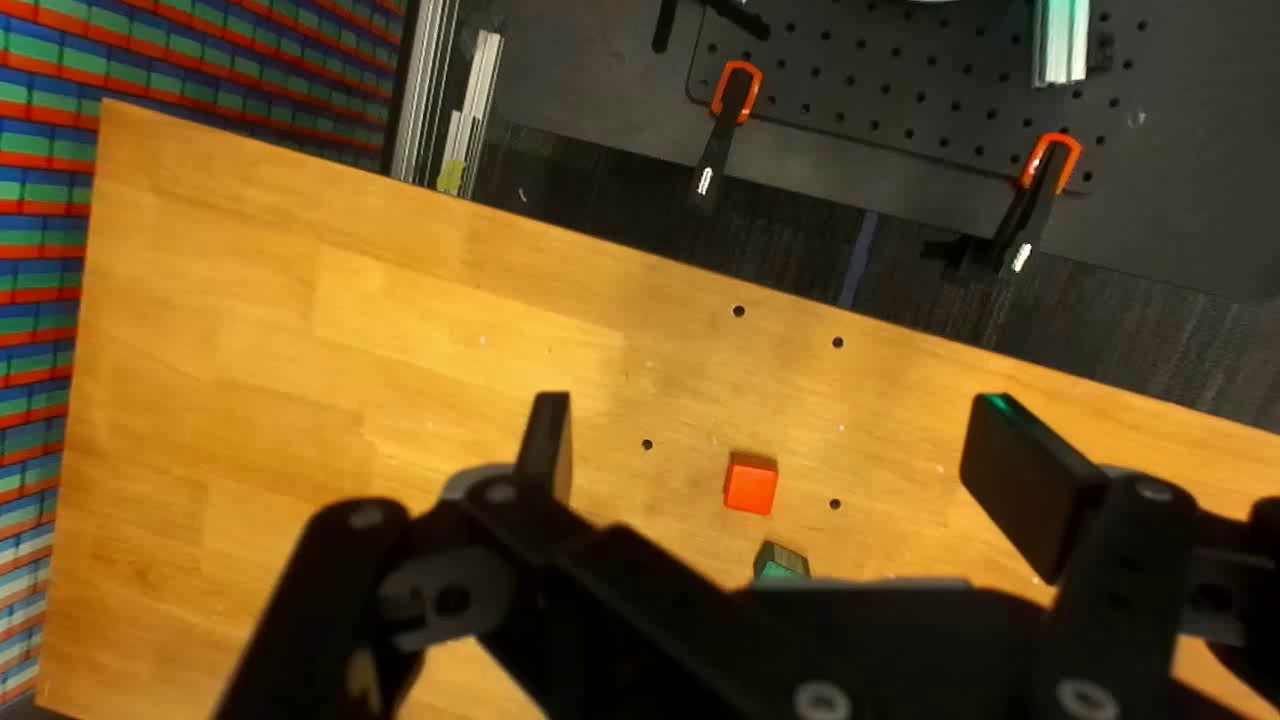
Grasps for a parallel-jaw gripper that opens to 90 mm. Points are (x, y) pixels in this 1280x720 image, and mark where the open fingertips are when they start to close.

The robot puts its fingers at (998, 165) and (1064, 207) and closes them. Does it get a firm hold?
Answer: Yes

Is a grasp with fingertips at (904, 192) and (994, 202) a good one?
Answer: No

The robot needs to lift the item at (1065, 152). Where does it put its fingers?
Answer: [[973, 205], [1064, 220]]

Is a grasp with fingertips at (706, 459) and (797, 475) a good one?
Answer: Yes

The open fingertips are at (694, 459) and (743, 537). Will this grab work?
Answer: No

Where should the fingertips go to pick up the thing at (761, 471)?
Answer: [[713, 472], [786, 486]]

